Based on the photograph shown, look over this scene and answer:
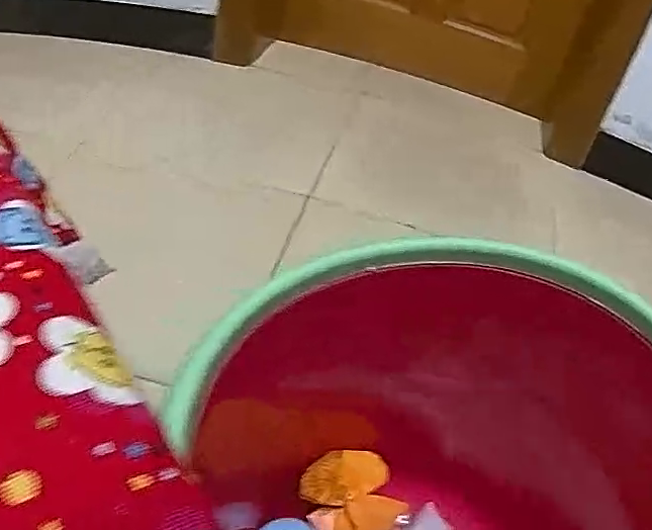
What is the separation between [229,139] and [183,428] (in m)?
1.166

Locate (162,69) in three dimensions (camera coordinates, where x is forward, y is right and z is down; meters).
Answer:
(1.509, -0.414, -0.514)

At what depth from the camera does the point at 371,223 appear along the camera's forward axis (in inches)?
46.39

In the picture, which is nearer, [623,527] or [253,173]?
[623,527]

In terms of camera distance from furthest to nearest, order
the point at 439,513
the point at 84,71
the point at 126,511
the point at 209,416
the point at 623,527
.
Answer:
the point at 84,71 > the point at 439,513 > the point at 623,527 > the point at 209,416 > the point at 126,511

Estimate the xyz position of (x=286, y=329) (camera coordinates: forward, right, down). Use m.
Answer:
(0.273, -0.017, 0.028)

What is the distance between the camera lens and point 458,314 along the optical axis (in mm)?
306

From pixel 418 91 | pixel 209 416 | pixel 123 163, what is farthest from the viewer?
pixel 418 91

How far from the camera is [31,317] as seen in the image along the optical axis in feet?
0.605

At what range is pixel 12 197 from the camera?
9.10 inches

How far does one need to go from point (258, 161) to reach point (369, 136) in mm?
286

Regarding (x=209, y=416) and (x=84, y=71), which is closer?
(x=209, y=416)

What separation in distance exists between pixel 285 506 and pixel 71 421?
0.258 meters

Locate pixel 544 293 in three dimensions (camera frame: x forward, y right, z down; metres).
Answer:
(0.289, 0.105, 0.011)

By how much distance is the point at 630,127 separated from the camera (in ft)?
4.573

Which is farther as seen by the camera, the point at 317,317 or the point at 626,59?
the point at 626,59

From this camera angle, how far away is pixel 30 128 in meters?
1.264

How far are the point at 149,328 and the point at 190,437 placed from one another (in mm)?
735

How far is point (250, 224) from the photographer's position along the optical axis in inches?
44.08

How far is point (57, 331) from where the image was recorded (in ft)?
0.597

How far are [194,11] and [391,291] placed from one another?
4.736 feet

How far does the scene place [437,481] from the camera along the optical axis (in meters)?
0.410

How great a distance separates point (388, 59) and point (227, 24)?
0.448m
